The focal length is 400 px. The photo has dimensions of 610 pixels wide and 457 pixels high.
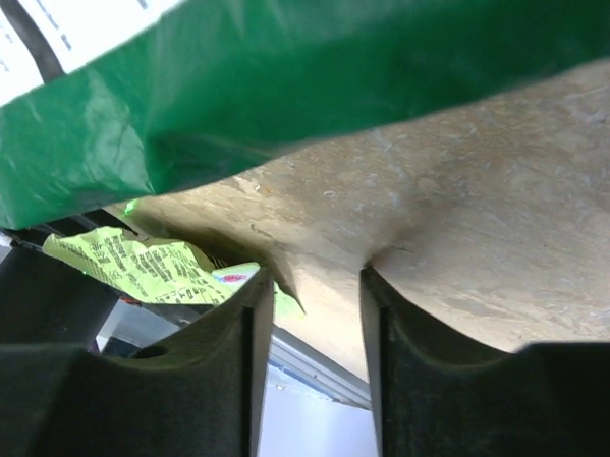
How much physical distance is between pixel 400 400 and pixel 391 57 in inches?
2.35

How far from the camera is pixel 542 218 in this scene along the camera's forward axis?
0.09 meters

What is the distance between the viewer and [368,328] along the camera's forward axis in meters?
0.12

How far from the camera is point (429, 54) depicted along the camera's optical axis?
63mm

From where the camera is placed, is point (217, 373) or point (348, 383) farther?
point (348, 383)

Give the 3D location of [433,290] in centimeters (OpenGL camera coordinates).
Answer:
(4.7, -2.3, -14.4)

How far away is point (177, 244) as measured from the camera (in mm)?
163

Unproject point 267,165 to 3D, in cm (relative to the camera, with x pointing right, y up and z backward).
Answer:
(-1.1, 1.8, -11.4)

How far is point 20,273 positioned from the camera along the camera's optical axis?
8.12 inches

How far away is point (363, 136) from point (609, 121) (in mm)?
46

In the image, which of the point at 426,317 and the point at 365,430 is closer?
the point at 426,317

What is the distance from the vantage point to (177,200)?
15.5 centimetres

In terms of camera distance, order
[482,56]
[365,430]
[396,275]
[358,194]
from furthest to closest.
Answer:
[365,430] → [396,275] → [358,194] → [482,56]

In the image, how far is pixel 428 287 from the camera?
0.14 metres

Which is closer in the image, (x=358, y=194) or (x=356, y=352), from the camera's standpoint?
(x=358, y=194)

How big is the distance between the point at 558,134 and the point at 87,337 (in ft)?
0.80

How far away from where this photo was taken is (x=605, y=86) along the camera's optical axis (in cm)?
6.1

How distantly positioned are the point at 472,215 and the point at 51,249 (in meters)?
0.20

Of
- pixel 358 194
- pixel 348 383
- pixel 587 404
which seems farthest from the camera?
pixel 348 383

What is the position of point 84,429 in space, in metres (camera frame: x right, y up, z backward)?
(-0.020, -0.018, -0.036)

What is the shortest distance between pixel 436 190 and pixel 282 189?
47 mm

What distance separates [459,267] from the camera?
0.12m

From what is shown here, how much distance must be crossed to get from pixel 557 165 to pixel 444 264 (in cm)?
5.4
